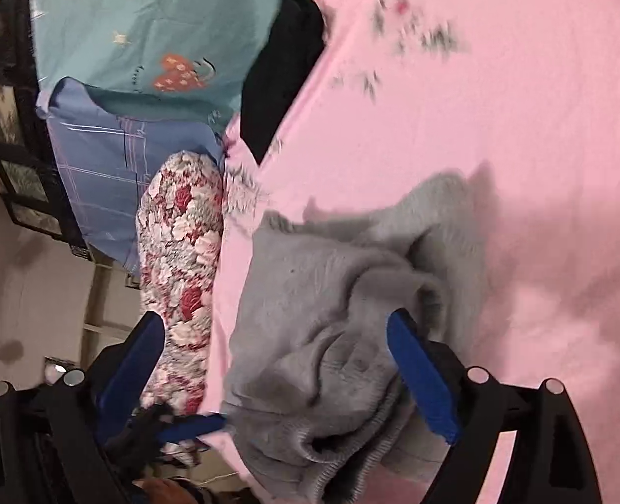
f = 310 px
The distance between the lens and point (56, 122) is 630 millimeters.
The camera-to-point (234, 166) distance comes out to 719 millimeters.
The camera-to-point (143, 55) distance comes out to 507 millimeters.
